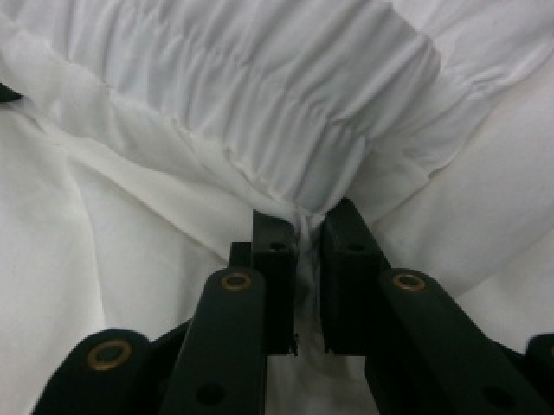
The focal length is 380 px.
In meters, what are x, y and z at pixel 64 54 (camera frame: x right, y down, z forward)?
(-0.055, -0.040, 0.095)

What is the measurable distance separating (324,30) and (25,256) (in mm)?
114

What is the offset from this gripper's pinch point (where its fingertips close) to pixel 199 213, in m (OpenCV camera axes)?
(-0.028, -0.005, 0.001)

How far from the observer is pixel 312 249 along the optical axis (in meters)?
0.096

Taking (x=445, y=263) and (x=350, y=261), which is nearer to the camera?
(x=350, y=261)

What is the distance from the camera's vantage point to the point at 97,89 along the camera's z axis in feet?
0.313

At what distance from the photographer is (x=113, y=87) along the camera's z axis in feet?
0.311

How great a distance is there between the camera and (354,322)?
7.8cm

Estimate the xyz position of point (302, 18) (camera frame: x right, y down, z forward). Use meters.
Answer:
(0.005, -0.041, 0.080)

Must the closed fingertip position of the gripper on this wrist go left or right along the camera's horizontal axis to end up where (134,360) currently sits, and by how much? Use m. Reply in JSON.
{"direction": "left", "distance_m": 0.025}

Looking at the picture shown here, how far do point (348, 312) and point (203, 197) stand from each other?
0.055m

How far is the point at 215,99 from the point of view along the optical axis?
89 mm

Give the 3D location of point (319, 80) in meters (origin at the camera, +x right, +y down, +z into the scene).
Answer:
(0.010, -0.029, 0.085)

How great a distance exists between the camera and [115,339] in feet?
0.188

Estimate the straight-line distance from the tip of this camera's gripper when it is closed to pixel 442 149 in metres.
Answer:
0.052

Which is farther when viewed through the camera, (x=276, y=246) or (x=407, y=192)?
(x=407, y=192)

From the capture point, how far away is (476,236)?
11.6 centimetres

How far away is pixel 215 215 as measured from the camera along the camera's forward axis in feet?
0.365

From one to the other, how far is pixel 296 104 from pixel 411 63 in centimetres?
2.8

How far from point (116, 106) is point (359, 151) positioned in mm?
63

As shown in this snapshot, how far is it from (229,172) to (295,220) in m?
0.020

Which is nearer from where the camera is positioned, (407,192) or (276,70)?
(276,70)

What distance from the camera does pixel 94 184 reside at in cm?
13.3
